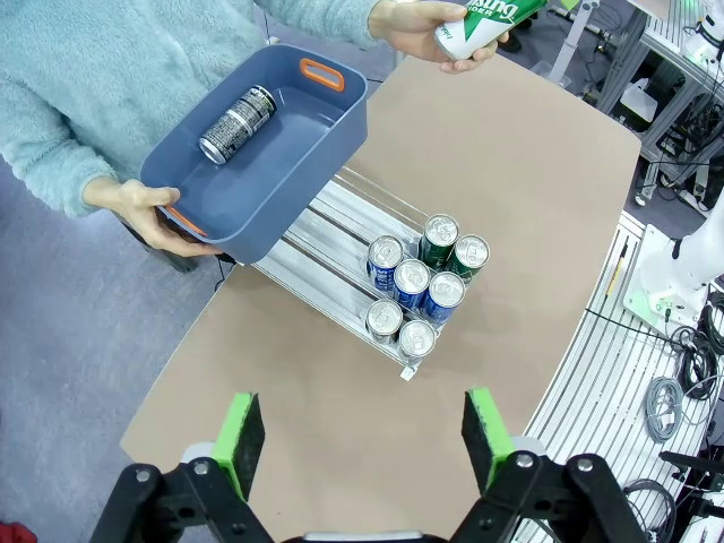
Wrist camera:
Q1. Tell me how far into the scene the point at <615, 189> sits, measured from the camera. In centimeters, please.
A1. 76.0 centimeters

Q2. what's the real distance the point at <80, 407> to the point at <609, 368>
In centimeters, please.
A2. 201.7 centimeters

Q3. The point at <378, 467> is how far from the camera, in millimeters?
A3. 625 millimeters

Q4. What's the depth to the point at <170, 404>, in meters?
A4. 0.662 meters

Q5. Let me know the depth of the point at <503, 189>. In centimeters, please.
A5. 76.1 centimeters

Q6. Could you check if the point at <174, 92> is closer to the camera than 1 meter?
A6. yes

